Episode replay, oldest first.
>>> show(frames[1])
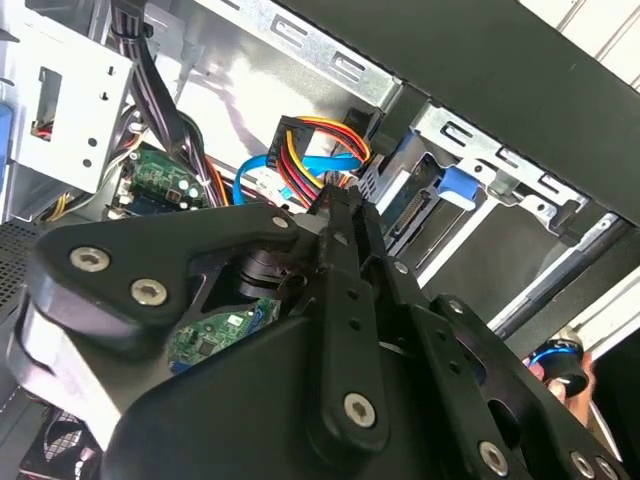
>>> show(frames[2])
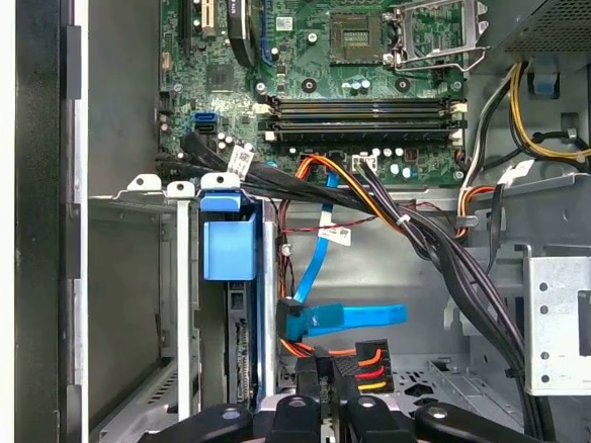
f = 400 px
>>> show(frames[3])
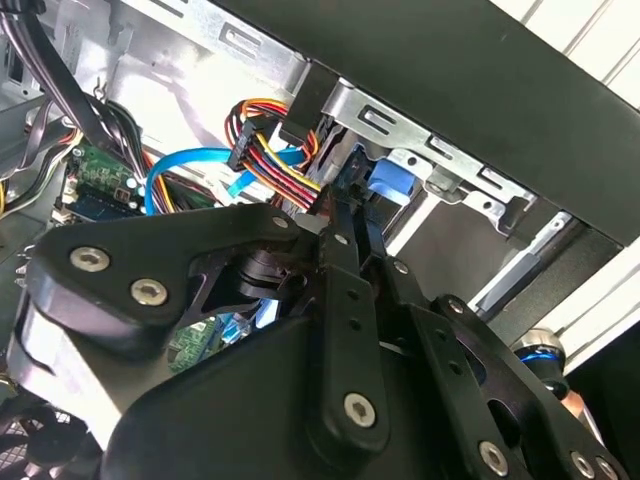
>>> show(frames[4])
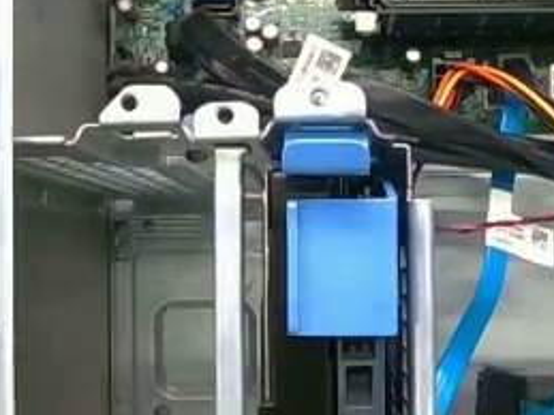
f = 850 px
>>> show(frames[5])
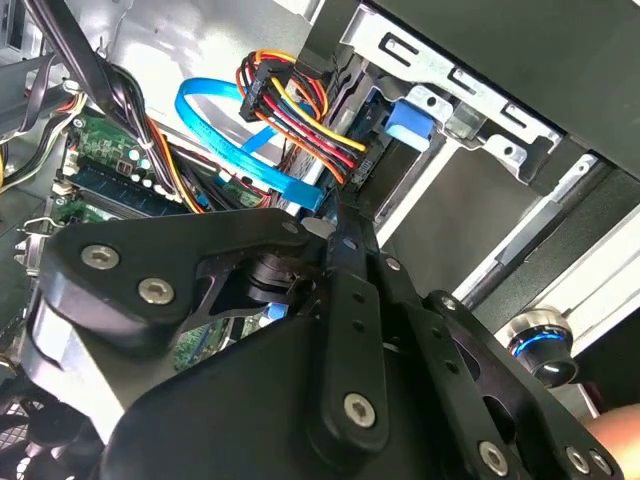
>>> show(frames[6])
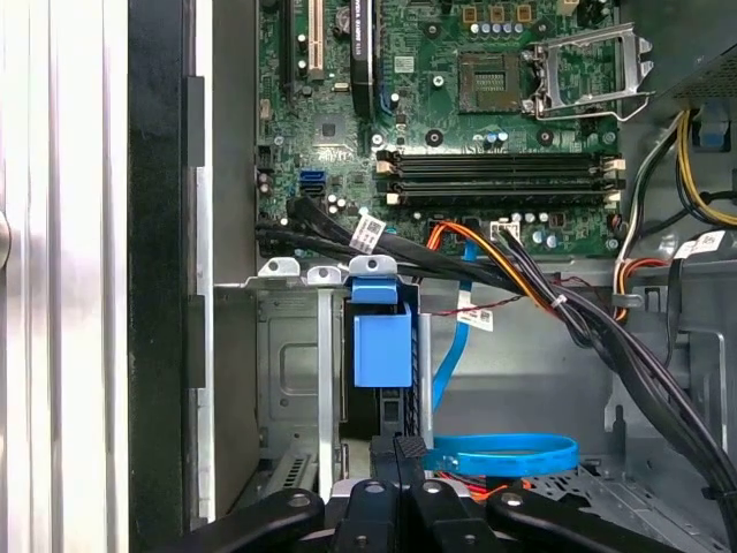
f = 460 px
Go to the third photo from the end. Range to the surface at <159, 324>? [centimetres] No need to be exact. 32 centimeters.
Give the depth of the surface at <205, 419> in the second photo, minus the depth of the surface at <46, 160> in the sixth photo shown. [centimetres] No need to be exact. -23 centimeters.
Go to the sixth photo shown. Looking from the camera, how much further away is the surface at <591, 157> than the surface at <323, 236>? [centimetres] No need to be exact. 4 centimeters.
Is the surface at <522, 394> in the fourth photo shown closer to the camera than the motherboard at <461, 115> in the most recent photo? Yes.
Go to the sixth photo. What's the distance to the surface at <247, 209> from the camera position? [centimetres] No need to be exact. 28 centimeters.
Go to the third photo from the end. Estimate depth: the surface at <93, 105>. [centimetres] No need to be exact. 28 centimeters.
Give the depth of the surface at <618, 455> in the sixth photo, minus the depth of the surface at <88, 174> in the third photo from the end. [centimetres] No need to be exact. 8 centimeters.
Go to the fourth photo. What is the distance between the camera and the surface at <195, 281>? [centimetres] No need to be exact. 32 centimeters.
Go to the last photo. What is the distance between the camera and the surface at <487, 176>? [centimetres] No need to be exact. 30 centimeters.
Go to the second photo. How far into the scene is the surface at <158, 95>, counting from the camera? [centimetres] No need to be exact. 32 centimeters.
